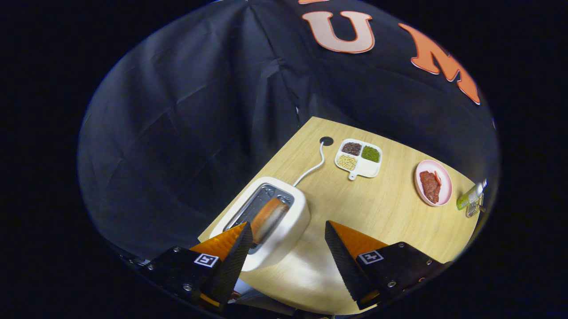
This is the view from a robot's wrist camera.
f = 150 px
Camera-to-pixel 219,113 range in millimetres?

639 mm

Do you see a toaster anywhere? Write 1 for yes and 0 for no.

1

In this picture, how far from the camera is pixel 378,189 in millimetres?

381 mm

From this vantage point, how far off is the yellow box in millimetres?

The camera can't see the yellow box from here.

